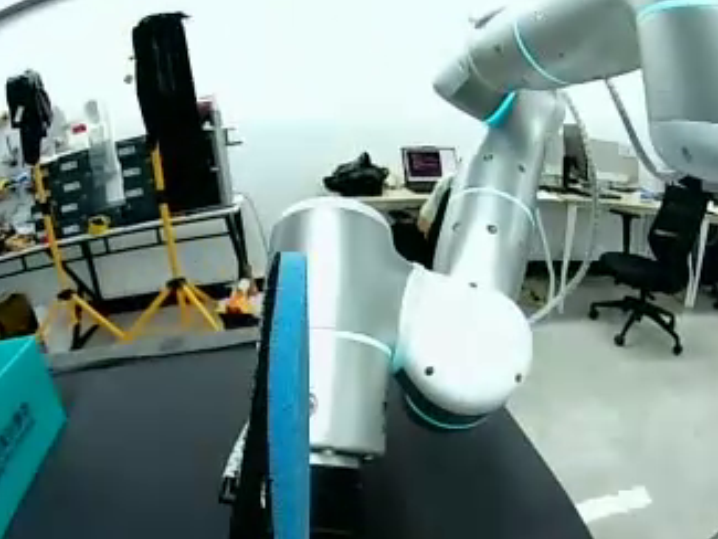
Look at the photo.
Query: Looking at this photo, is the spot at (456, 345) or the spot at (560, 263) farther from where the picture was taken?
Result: The spot at (560, 263)
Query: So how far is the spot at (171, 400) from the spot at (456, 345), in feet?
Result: 1.7 ft
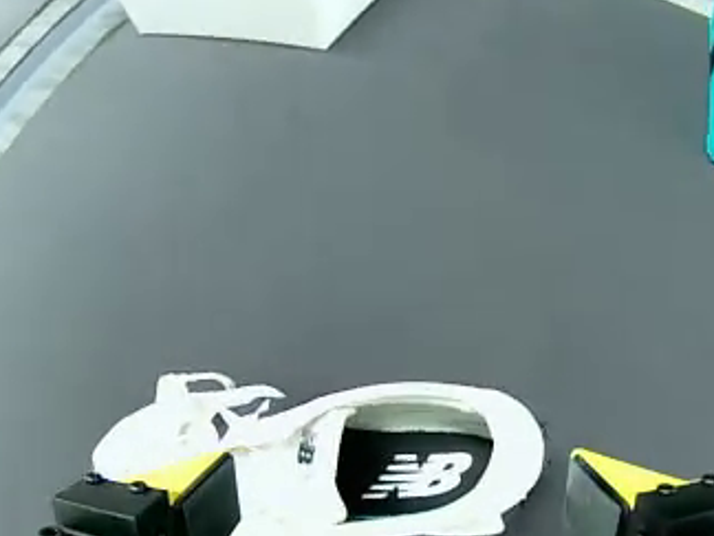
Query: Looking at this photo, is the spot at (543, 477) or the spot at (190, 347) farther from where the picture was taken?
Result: The spot at (190, 347)
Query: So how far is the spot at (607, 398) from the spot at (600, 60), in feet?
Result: 1.1 ft
